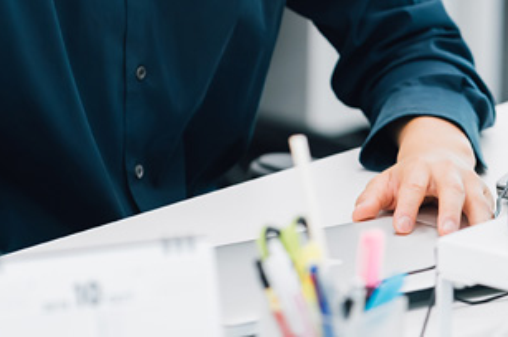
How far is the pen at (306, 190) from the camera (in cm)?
176.3
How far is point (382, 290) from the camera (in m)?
1.80
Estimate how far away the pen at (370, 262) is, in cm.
177.7
